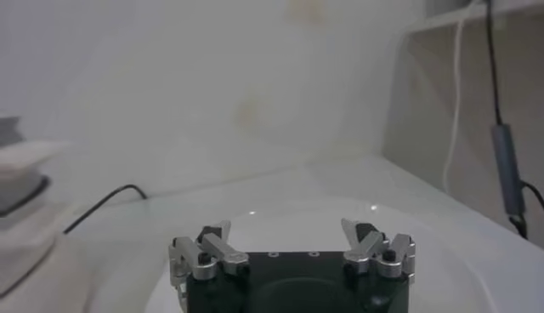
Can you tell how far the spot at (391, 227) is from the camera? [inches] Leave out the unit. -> 13
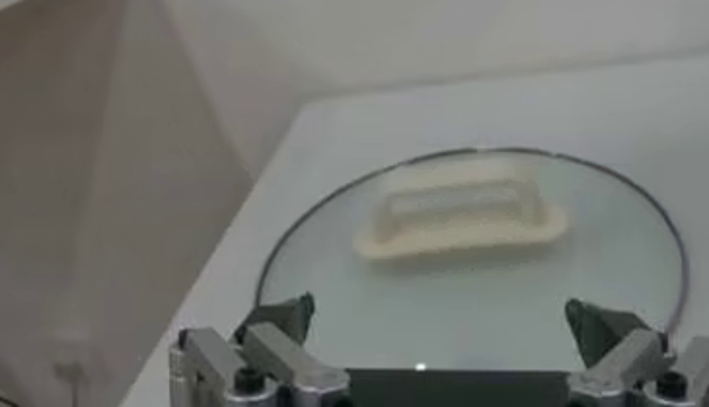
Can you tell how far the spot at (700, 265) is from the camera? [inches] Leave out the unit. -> 14
